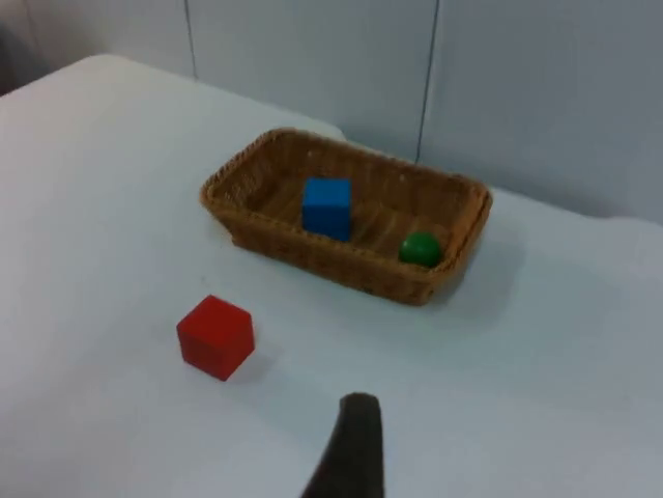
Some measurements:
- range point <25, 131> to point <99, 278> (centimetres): 36.3
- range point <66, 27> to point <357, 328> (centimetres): 82.3
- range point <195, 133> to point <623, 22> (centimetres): 56.5
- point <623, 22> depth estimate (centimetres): 67.2
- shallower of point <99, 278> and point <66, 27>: point <99, 278>
